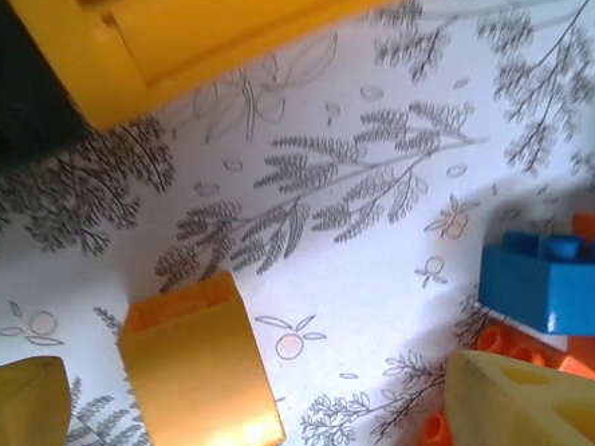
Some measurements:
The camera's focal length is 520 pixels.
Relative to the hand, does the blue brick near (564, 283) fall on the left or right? Right.
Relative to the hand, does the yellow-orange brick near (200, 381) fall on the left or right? Left.
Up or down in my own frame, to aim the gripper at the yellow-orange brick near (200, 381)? Down.
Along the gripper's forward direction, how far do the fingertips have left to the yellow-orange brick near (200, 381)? 2.1 cm.
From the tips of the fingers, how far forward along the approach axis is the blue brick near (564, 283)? 4.2 cm.
